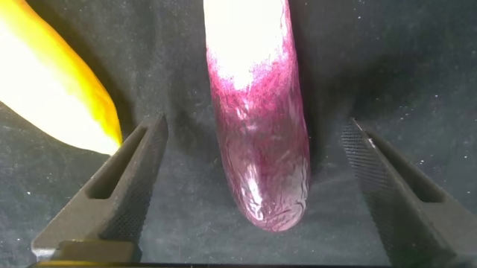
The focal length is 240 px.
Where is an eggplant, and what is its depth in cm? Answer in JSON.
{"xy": [252, 64], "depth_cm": 8.9}
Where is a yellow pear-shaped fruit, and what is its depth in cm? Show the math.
Location: (54, 92)
Edge pixels: (19, 114), (78, 55)
Span in pixels = √((78 − 19)² + (114 − 55)²) = 83 px
Actual span ≈ 3.7 cm
Distance = focal length × actual span / span in pixels = 240 × 3.7 / 83 = 10.7 cm
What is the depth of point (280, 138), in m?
0.10
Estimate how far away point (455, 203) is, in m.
0.07
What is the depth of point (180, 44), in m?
0.11
